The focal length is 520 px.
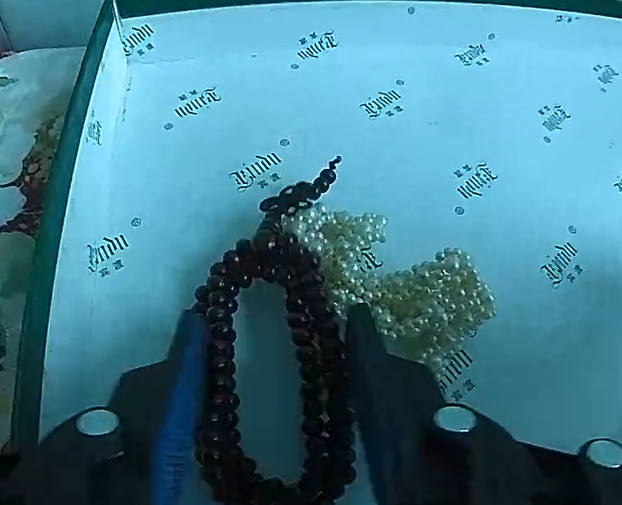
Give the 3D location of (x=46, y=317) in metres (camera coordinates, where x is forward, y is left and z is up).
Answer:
(0.110, 0.063, -0.017)

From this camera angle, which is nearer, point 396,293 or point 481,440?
point 481,440

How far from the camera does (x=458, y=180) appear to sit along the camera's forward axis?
0.176m

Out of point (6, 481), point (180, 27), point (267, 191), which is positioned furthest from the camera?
point (180, 27)

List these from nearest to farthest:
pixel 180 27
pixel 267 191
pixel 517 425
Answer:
pixel 517 425 → pixel 267 191 → pixel 180 27

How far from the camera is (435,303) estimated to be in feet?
0.438

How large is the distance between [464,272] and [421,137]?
7.2 centimetres

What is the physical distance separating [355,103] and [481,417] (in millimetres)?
143

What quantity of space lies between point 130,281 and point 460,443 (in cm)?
10.9

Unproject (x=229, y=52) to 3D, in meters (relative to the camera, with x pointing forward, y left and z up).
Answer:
(0.199, 0.033, 0.083)

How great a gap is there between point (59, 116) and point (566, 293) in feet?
0.659

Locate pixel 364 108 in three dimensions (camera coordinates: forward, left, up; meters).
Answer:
(0.193, -0.021, 0.055)

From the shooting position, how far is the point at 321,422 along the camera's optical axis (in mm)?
122

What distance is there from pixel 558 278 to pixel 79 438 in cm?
14.7

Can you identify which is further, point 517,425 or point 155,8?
point 155,8

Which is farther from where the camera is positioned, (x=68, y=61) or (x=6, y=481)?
(x=68, y=61)

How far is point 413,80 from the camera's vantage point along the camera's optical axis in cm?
20.3

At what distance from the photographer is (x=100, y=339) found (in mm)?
137

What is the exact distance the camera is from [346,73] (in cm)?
20.2

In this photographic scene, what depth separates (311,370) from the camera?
0.126 metres

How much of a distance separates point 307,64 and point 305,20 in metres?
0.019

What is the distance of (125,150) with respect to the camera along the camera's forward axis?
0.571 ft

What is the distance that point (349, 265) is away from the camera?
0.458 ft
